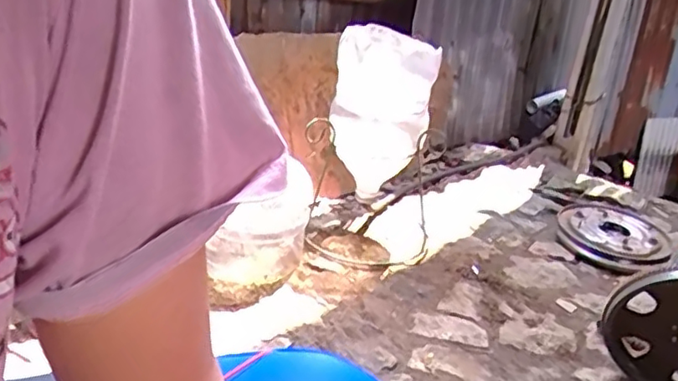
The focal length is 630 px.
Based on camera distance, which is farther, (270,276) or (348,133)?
(348,133)

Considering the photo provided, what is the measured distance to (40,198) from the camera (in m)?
0.230

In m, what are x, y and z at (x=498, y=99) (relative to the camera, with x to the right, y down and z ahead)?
(0.568, -0.323, 2.230)

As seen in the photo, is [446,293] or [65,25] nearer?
[65,25]

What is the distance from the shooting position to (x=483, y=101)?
2203mm

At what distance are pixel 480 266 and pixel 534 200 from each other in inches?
18.25

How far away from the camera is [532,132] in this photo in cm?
252.3

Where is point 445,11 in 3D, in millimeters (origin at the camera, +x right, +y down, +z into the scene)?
(330, -556, 1940)

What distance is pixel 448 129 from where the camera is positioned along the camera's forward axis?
7.289 ft

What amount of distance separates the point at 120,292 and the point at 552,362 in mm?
1222

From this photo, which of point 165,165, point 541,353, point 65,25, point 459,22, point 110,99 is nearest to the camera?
point 65,25

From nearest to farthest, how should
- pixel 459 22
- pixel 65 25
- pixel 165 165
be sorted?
1. pixel 65 25
2. pixel 165 165
3. pixel 459 22

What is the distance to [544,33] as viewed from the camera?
2.085 meters

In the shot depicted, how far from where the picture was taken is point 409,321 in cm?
135.6

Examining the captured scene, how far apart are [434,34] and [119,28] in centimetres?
173.8

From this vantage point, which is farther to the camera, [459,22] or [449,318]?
[459,22]

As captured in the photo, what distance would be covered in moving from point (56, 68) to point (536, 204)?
1815mm

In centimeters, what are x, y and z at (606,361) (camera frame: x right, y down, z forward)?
(55.5, 35.5, 130.1)

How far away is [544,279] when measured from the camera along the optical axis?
1576mm

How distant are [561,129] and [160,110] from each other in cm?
229.8

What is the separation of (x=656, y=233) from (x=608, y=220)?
0.419ft

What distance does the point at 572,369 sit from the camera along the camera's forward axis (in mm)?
1301

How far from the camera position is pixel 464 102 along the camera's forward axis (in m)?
2.204
